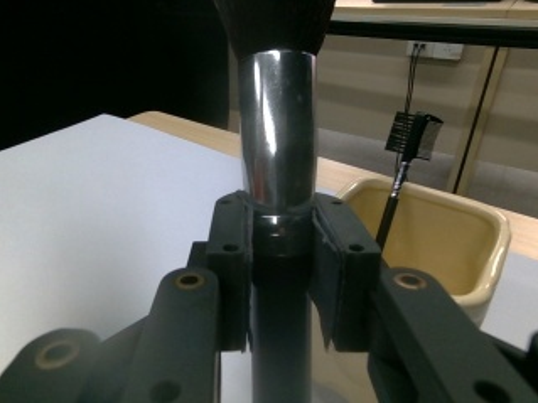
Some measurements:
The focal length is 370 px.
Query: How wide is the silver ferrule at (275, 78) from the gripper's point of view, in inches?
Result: About 0.6 in
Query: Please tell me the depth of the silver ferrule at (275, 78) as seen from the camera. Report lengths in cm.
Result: About 8.0 cm
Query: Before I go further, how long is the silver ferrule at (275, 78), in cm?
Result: About 4.6 cm
